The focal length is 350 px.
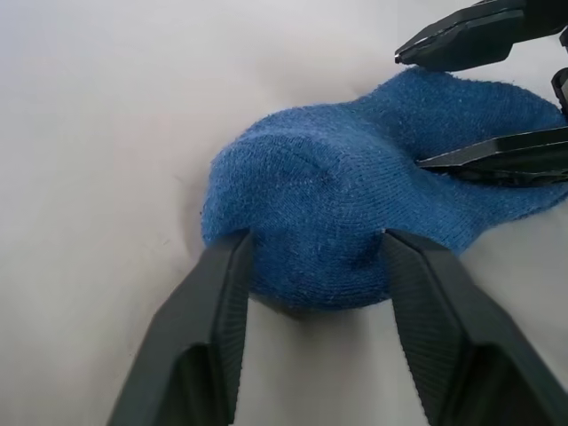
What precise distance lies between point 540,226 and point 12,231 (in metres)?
0.197

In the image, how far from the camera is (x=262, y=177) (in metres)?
0.110

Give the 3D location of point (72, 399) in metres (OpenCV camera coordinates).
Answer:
(-0.049, 0.042, 0.079)

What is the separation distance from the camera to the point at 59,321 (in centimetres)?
8.8

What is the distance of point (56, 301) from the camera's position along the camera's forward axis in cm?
9.1

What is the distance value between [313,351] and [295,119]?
84 millimetres

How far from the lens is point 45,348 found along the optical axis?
8.4cm

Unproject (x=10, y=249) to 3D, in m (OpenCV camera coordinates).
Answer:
(-0.077, 0.010, 0.097)

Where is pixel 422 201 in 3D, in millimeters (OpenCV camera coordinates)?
(51, -5, 128)

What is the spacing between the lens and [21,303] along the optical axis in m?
0.089

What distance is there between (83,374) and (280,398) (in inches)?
1.88

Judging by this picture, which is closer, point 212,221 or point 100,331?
point 100,331

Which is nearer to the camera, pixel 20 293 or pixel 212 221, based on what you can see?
pixel 20 293

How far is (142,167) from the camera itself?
0.401 feet

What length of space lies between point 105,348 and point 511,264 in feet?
0.458

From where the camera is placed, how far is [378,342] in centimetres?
10.0

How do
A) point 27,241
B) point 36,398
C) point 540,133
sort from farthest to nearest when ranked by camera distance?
point 540,133, point 27,241, point 36,398

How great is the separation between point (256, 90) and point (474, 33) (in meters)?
0.100

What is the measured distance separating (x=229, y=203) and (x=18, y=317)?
0.206 feet

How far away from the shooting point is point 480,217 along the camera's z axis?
0.141 metres

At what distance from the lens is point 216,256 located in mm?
90

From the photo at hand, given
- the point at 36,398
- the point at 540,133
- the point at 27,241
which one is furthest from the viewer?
the point at 540,133

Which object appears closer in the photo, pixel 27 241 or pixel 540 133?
pixel 27 241
